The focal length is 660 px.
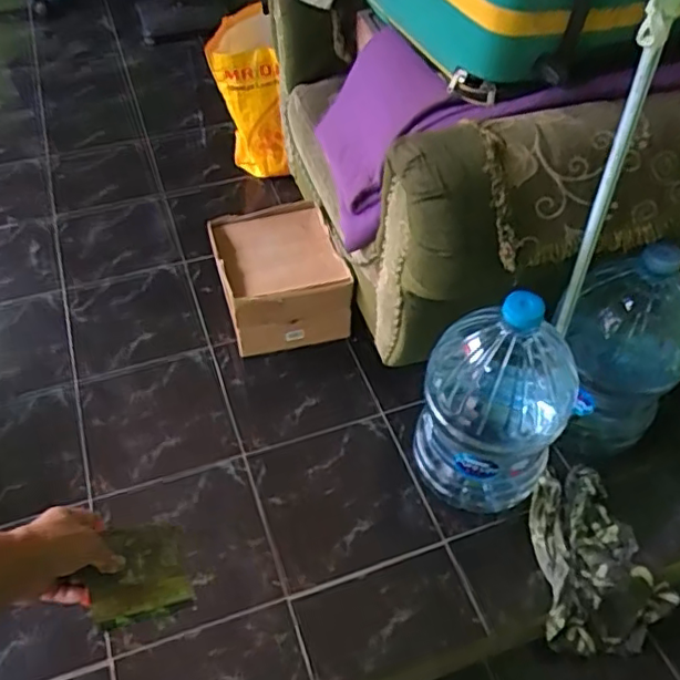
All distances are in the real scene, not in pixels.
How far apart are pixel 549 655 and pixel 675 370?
0.553 m

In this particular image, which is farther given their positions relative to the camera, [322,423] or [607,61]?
[322,423]

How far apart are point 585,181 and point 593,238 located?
0.296 feet

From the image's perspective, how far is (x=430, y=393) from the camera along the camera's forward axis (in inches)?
43.49

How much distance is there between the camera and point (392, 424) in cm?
145.5

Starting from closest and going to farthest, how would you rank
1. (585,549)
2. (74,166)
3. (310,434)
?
1. (585,549)
2. (310,434)
3. (74,166)

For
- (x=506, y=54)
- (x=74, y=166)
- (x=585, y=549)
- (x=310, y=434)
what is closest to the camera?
(x=506, y=54)

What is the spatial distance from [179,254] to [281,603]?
3.452 ft

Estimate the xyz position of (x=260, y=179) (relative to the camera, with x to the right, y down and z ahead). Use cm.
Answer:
(-24.3, -49.2, 202.3)

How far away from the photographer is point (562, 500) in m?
1.282

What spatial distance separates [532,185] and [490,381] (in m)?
0.313

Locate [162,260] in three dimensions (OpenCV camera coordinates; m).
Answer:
(-0.495, -0.220, 1.833)

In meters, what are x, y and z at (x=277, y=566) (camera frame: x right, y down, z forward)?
(-0.114, 0.414, 1.205)

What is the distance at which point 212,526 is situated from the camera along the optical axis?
1.245 m

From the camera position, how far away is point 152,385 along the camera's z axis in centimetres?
150.7

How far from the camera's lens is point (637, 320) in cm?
115.6

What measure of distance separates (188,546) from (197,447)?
21.4cm

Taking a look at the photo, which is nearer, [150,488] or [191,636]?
[191,636]

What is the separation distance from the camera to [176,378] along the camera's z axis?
152.2 cm

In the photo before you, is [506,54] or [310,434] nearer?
[506,54]

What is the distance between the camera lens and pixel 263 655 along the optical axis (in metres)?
1.102

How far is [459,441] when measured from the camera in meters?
1.114

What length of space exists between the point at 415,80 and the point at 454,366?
0.600 m
